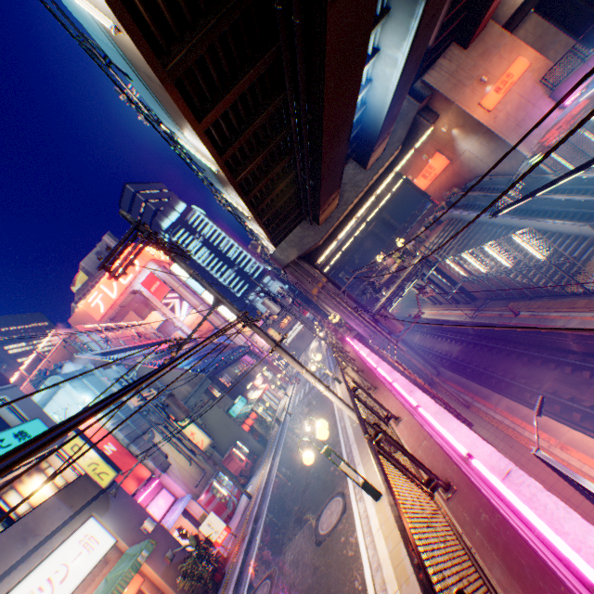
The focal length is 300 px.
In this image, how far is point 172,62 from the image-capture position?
6090 millimetres

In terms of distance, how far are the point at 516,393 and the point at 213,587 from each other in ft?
55.0

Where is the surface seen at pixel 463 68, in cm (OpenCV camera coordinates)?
(1225, -1683, 2184)

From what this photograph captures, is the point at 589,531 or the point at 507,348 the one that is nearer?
the point at 589,531

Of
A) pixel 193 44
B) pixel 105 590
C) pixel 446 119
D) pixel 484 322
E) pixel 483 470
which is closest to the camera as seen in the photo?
pixel 483 470

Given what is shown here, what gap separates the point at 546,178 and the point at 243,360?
1365 inches

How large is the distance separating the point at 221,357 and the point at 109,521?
20.7 meters

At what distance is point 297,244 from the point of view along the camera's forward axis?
22500mm

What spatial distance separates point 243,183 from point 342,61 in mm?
5586

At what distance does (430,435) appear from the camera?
5.20 metres

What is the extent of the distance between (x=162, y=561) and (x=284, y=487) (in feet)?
17.2

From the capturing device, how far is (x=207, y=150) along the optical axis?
8.63m

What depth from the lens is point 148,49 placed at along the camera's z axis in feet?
17.7

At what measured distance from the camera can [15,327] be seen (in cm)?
6316

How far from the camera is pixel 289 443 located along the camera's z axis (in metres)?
18.8

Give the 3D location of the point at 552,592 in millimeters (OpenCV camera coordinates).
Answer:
(2077, 2401, 2412)

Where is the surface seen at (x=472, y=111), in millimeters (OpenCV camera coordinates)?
(12834, -13511, 21672)

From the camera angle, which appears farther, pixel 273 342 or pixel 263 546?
pixel 263 546

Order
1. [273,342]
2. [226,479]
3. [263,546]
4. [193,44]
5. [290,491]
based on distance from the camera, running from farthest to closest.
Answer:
[226,479] → [290,491] → [263,546] → [273,342] → [193,44]

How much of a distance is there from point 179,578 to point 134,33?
616 inches

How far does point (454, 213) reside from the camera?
81.9ft

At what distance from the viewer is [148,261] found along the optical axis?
154ft

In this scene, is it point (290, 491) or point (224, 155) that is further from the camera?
point (290, 491)
